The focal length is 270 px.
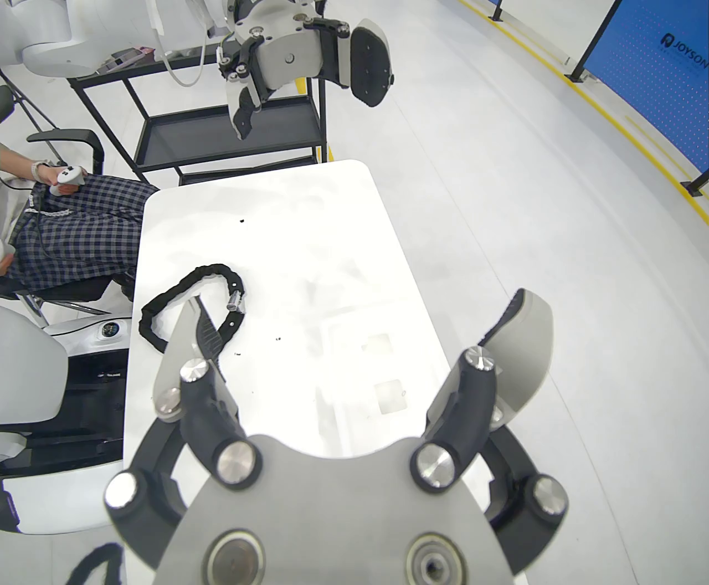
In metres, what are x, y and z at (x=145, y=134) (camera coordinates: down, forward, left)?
(-0.631, 1.097, 0.870)

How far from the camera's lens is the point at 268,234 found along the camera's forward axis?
63.0 cm

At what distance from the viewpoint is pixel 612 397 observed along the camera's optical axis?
1.024 metres

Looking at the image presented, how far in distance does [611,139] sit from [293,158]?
247.1 centimetres

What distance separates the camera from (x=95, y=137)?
2.614ft

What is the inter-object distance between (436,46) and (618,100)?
180.8cm

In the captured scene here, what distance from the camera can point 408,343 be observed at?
1.617ft

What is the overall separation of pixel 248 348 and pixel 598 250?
183.6cm

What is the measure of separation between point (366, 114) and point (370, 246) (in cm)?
165.7

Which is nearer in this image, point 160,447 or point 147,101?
point 160,447

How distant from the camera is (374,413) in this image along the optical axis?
438 millimetres

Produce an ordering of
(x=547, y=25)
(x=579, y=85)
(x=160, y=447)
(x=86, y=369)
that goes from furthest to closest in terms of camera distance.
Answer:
(x=547, y=25) > (x=579, y=85) > (x=86, y=369) > (x=160, y=447)

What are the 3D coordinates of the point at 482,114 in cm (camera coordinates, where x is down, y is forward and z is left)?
(-125.9, 193.3, -103.7)

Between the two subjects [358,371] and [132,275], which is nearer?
[358,371]

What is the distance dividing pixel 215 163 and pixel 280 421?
1596 millimetres

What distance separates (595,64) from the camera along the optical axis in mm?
2146

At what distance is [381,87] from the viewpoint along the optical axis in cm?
21.0

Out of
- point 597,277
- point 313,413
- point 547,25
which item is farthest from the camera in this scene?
point 547,25

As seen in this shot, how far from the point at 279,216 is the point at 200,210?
20.1 centimetres

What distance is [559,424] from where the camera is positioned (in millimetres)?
978

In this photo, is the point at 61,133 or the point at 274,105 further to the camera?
the point at 274,105

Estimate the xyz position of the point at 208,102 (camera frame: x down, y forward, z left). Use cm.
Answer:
(-129.0, 185.5, 99.9)

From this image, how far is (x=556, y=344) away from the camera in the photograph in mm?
1131
